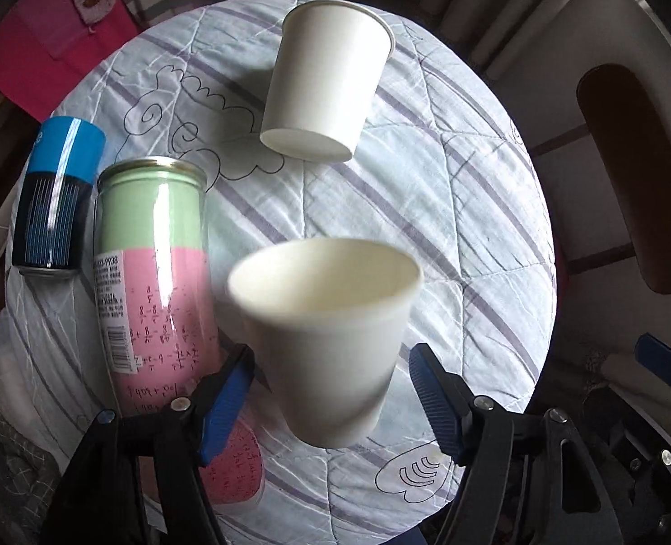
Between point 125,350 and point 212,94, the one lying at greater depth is point 212,94.
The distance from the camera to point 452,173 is 17 cm.
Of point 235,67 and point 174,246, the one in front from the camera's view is point 174,246.
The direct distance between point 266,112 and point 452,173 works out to 13 cm.
